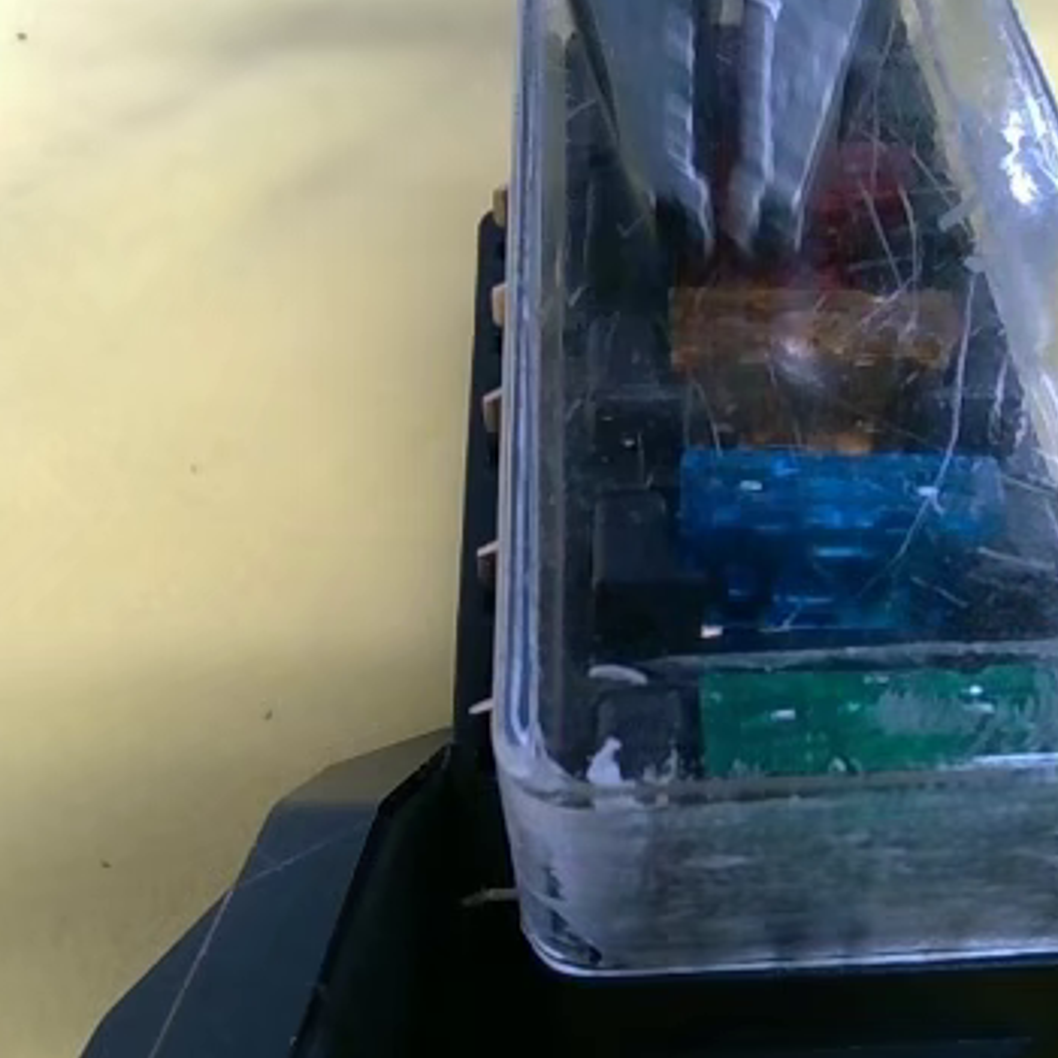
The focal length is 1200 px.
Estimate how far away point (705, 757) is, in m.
0.061
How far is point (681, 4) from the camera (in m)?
0.080
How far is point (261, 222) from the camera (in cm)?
15.0
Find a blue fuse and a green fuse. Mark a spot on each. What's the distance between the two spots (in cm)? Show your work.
Blue fuse: at (805, 539), depth ≈ 7.3 cm
Green fuse: at (826, 720), depth ≈ 6.2 cm
Gap across the image ≈ 1.1 cm
Depth gap = 7.3 − 6.2 = 1.1 cm
Straight-line distance = √(gap across the image² + depth gap²) = √(1.1² + 1.1²) = 1.6 cm
